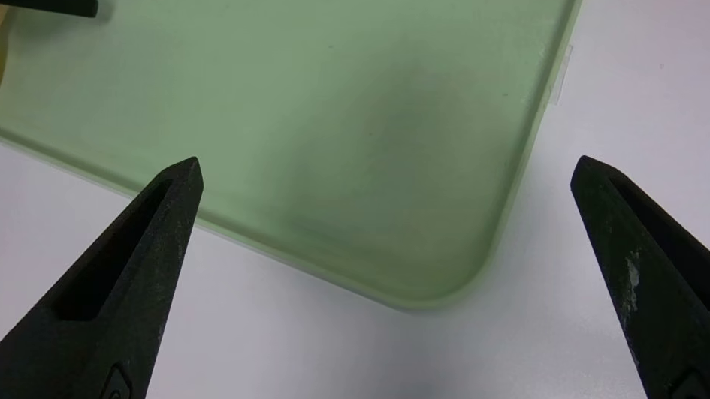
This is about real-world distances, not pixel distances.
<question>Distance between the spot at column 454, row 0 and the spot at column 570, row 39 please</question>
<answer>2.3 inches</answer>
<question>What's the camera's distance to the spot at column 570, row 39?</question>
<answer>9.0 inches</answer>
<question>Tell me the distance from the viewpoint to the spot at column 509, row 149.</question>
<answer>8.8 inches</answer>
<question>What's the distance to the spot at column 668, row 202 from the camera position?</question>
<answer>8.0 inches</answer>
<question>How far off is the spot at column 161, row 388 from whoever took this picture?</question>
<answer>9.5 inches</answer>
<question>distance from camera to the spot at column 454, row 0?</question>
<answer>9.6 inches</answer>
